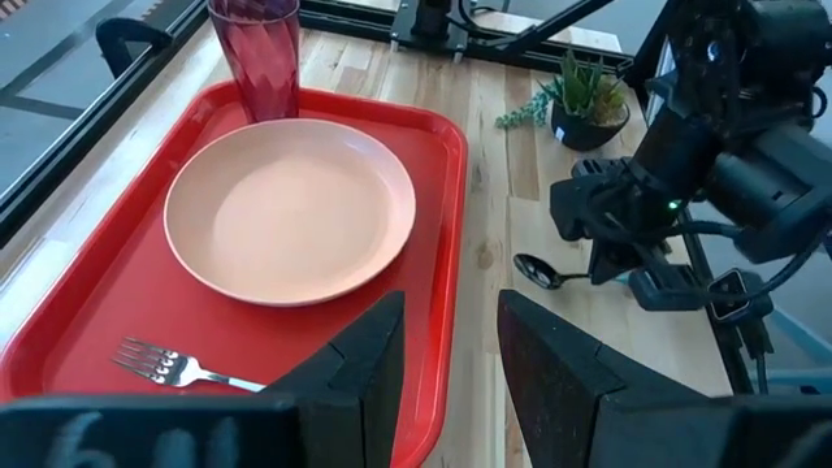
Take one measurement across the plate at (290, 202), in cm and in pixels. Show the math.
Real size ≈ 24.6 cm
Edge pixels: (164, 224), (414, 201)
Apparent size = √((414 − 164)² + (224 − 201)²) = 251 px
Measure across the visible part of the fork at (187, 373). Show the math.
Real size ≈ 2.4 cm
Edge pixels: (184, 386), (193, 357)
Apparent size = √((193 − 184)² + (386 − 357)²) = 30 px
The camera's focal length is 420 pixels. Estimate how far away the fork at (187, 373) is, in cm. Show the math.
Distance from the camera = focal length × real size ÷ apparent size = 420 × 2.4 ÷ 30 = 33.6 cm
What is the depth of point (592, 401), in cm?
6.1
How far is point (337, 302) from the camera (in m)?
0.413
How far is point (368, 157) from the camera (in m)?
0.503
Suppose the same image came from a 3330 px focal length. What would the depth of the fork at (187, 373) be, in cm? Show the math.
Distance from the camera = focal length × real size ÷ apparent size = 3330 × 2.4 ÷ 30 = 266.4 cm
